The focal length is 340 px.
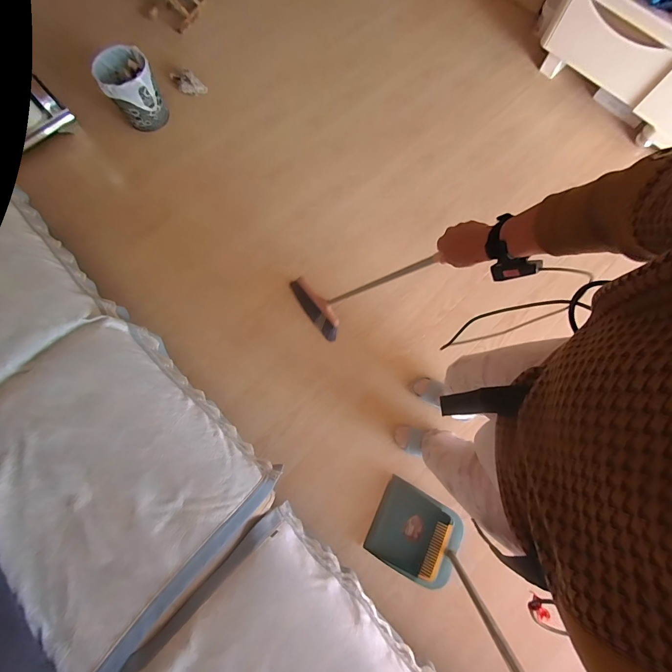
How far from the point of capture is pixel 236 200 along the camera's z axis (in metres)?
1.416

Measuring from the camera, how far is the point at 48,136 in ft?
4.788

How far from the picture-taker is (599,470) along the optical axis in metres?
0.199

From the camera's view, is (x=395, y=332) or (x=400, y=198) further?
(x=400, y=198)

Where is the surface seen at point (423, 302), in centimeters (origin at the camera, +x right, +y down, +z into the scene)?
(36.7, -14.2, 140.8)

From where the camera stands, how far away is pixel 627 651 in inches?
6.82

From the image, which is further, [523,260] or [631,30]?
[631,30]

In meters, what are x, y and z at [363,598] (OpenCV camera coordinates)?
(0.077, 0.747, 0.958)

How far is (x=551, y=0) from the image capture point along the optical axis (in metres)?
1.576

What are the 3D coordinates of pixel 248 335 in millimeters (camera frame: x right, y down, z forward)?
(-342, -1, 1312)

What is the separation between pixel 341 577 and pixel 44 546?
2.512ft

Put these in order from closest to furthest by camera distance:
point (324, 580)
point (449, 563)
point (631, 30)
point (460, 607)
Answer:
point (324, 580), point (449, 563), point (460, 607), point (631, 30)

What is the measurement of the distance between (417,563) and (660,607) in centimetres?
111.5

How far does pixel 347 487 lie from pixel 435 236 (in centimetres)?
109.7

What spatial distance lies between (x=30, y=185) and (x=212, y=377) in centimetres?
116.5

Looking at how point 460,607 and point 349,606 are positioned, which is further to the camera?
point 460,607

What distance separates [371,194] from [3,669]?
1785mm

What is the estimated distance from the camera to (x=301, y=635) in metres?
0.789

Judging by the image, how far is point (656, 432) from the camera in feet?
0.579

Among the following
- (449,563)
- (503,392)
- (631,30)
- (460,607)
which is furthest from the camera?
(631,30)

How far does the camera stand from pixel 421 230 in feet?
4.904

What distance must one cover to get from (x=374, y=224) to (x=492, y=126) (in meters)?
0.782

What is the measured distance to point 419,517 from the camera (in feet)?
3.814
